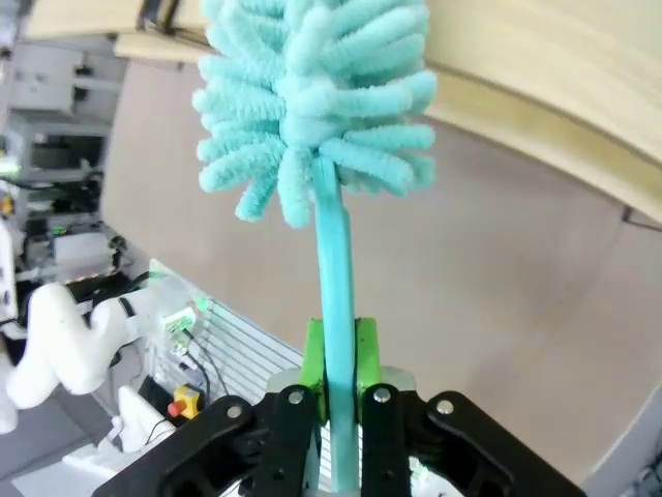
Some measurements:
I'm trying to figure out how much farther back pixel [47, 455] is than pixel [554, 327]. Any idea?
180.5 cm
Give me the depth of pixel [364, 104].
10.3 cm
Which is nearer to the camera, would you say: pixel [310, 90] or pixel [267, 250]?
pixel [310, 90]
